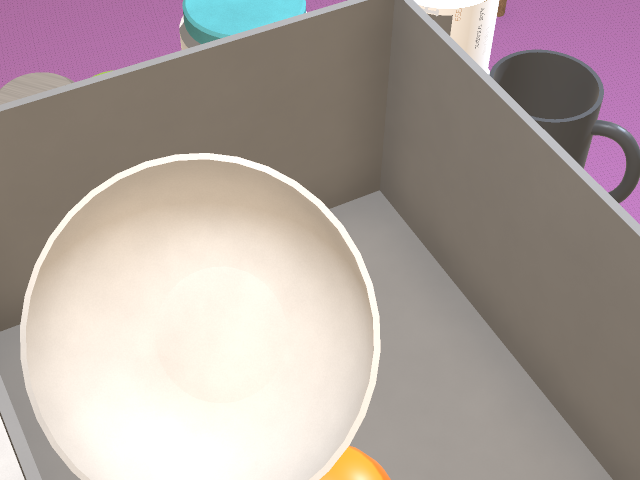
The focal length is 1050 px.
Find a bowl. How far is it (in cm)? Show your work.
Position in the image: (200, 327)
Opposite edges: (22, 316), (378, 316)
Span in pixels = 378 - 22 = 356 px
Real span ~ 16.8 cm
Distance from the camera = focal length * real span / span in pixels = 1050 * 16.8 / 356 = 49.6 cm
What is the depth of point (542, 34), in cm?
215.2
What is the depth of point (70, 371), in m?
0.516
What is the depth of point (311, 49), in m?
0.629
